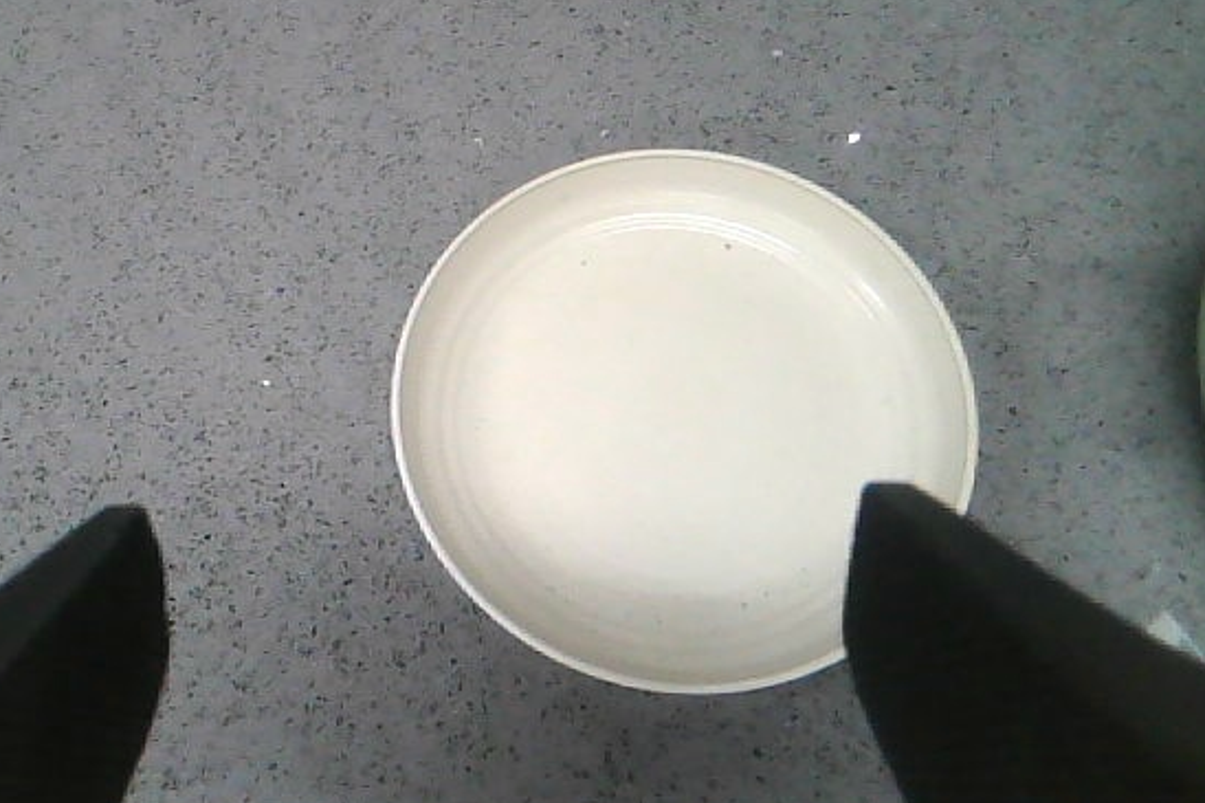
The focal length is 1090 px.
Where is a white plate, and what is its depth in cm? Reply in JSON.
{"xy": [667, 359], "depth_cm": 39.2}
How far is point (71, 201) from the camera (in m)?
0.453
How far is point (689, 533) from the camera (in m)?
0.363
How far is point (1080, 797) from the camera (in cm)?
7.9
